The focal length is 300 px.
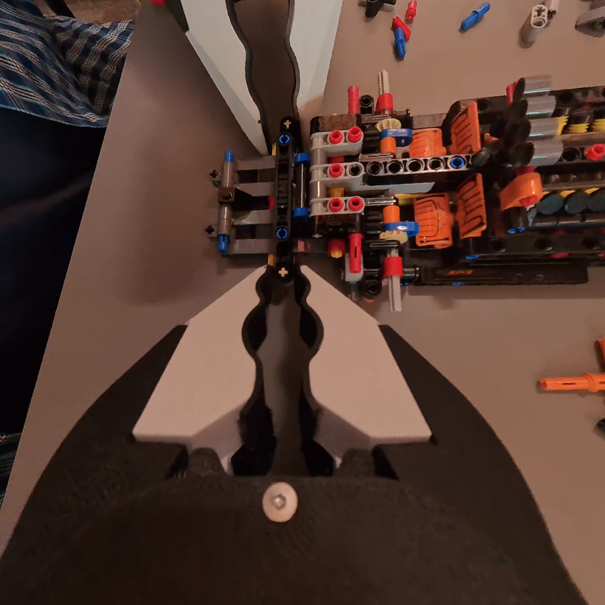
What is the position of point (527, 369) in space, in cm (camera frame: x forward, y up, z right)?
(13.9, -2.9, 9.7)

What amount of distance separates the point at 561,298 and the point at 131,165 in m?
0.245

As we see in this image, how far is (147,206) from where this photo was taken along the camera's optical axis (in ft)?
0.573

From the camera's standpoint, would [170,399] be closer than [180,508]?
No

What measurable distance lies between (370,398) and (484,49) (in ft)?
0.694

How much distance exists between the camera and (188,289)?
162 millimetres

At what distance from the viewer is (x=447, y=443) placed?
6.5 centimetres

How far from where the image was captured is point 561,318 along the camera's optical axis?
141mm

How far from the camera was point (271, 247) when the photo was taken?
0.497 ft

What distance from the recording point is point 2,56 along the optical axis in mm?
160

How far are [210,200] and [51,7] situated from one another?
772 mm

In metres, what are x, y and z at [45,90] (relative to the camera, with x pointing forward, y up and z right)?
(0.184, 0.141, -0.172)

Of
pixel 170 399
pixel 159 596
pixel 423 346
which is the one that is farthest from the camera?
pixel 423 346

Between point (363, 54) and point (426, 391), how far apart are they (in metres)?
0.202

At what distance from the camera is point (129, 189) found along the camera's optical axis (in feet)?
0.584

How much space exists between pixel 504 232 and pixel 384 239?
0.044 metres

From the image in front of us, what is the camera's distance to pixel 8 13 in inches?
7.84

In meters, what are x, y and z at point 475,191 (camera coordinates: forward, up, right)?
(0.122, 0.044, 0.068)

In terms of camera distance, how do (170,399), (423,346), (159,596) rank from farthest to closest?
(423,346)
(170,399)
(159,596)

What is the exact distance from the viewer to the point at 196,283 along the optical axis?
16.2cm

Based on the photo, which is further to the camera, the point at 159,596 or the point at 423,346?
the point at 423,346

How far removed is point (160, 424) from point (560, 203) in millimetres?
151
